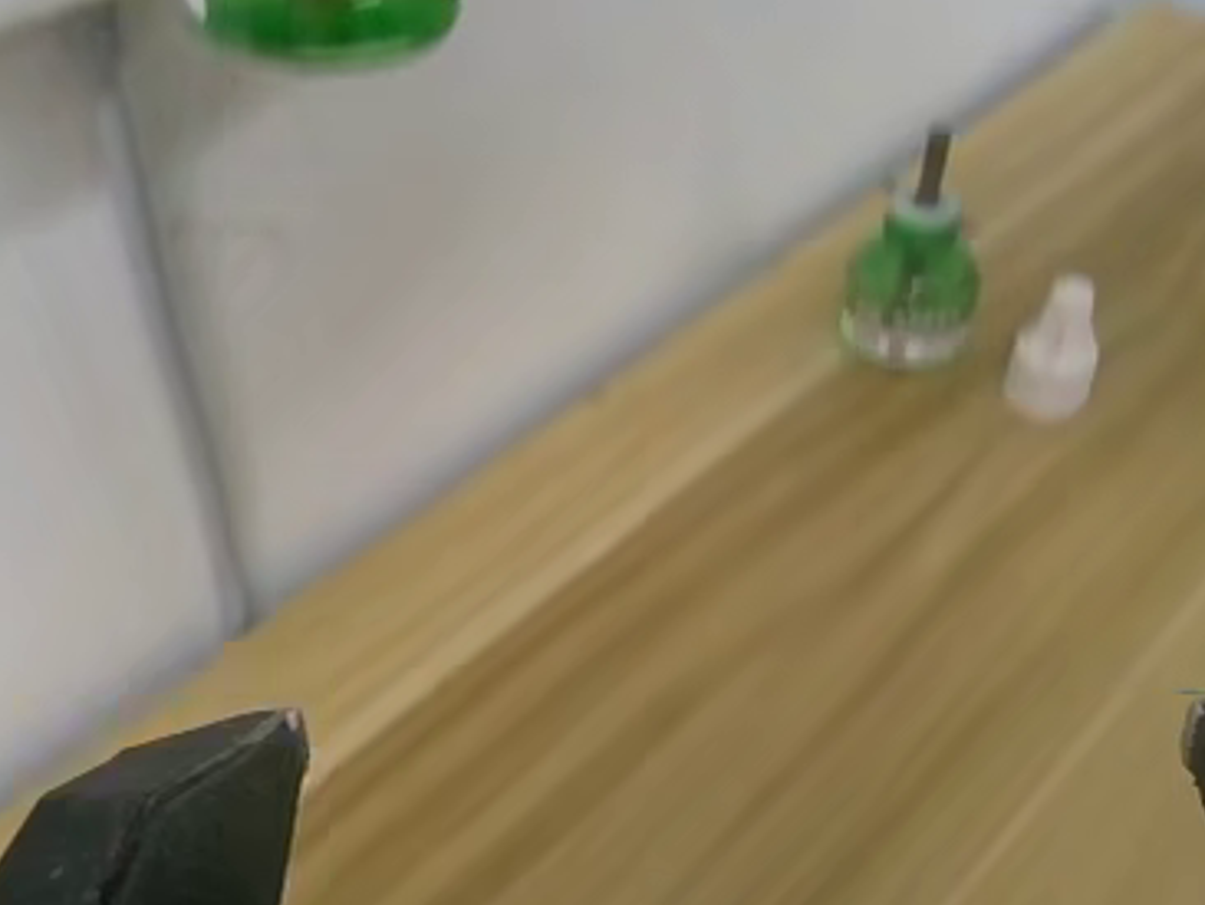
- the small white cap at (1051,347) z-depth: 40.6 centimeters
- length of the small white cap at (1051,347): 4.8 centimeters
- estimated width of the small white cap at (1051,347): 2.7 centimeters
